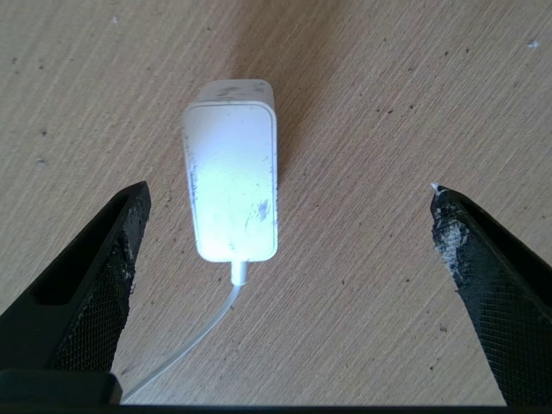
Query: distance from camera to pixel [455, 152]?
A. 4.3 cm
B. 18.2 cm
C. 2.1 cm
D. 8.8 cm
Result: B.
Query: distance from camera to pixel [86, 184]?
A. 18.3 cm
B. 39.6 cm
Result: A.
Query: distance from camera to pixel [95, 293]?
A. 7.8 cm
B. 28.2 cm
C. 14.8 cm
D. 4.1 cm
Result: A.
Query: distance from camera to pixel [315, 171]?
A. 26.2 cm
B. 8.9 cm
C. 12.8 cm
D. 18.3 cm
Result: D.
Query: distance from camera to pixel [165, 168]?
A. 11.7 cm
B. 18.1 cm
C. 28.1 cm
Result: B.
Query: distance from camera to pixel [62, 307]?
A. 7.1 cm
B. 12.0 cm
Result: A.
